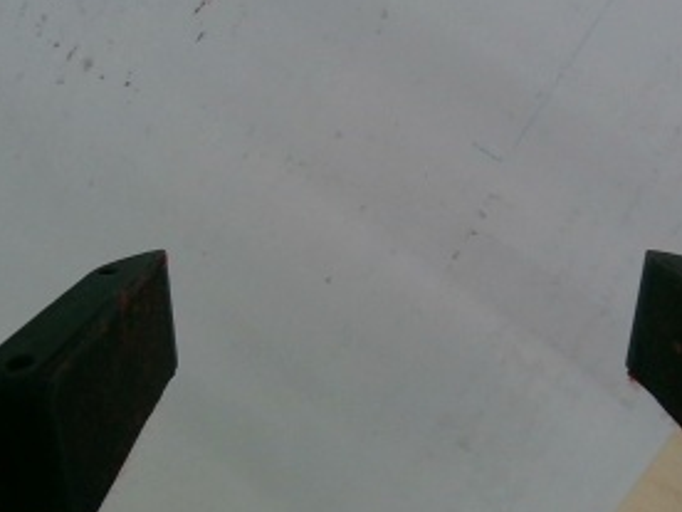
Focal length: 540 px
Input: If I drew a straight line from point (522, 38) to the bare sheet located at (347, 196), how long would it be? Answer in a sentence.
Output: The direct distance between point (522, 38) and the bare sheet located at (347, 196) works out to 10.4 cm.
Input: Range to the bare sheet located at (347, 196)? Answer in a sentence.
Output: The distance from the camera to the bare sheet located at (347, 196) is 24.2 cm.
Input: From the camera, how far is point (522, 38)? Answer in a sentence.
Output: From the look of it, point (522, 38) is 23.2 cm from the camera.
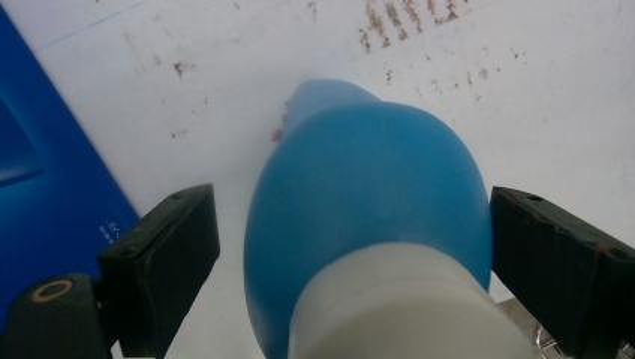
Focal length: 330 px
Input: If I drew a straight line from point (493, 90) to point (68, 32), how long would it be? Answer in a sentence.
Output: The direct distance between point (493, 90) and point (68, 32) works out to 27.6 cm.
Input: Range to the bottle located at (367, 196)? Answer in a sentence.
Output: The distance from the camera to the bottle located at (367, 196) is 6.1 cm.
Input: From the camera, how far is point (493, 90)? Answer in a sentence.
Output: From the look of it, point (493, 90) is 22.4 cm from the camera.
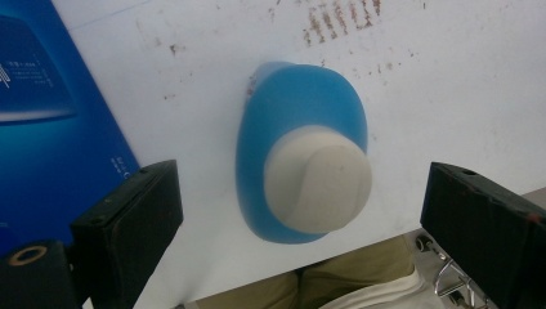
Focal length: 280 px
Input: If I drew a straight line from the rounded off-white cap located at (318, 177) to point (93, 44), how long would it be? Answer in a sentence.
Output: The direct distance between the rounded off-white cap located at (318, 177) and point (93, 44) works out to 25.5 cm.
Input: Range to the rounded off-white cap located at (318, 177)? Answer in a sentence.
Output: The distance from the camera to the rounded off-white cap located at (318, 177) is 7.4 cm.
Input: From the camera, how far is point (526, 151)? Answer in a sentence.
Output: From the look of it, point (526, 151) is 31.0 cm from the camera.
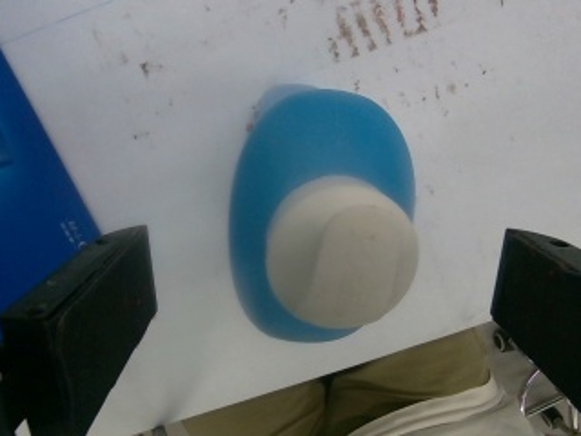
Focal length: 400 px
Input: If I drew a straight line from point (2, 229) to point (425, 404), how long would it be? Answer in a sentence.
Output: The direct distance between point (2, 229) and point (425, 404) works out to 44.6 cm.
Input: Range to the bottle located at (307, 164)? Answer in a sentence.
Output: The distance from the camera to the bottle located at (307, 164) is 9.4 cm.
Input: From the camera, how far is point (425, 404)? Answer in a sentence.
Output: From the look of it, point (425, 404) is 45.1 cm from the camera.
